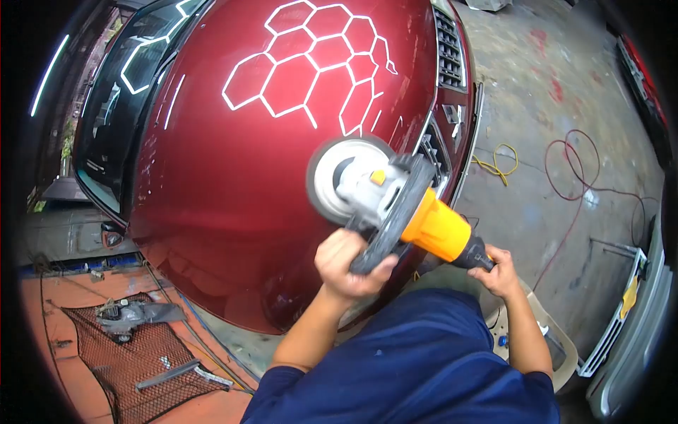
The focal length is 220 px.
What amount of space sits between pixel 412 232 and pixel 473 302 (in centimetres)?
35.1

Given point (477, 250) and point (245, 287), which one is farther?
point (245, 287)

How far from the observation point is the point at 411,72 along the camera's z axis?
18.94 inches

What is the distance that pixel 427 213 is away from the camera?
28.9 centimetres

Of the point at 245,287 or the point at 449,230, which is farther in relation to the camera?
the point at 245,287

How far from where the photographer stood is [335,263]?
0.845 ft

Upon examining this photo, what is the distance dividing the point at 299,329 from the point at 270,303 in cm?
48.9

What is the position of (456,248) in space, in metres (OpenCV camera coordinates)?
(0.179, 0.054, 0.321)

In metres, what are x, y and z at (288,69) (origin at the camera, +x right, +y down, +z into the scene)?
(-0.252, -0.630, 0.763)

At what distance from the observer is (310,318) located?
331mm

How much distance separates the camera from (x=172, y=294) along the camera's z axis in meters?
1.444

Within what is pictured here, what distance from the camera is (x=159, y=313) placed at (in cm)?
106.6

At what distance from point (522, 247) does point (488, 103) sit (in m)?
0.996

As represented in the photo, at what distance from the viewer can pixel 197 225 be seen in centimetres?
94.1

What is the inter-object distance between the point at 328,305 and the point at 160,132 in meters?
1.793

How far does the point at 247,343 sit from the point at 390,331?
1444 mm

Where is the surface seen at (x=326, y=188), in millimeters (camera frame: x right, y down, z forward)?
(-35, -48, 372)

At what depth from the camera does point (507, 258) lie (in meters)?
0.339

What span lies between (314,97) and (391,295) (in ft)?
2.523

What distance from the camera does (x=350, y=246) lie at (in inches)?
10.27
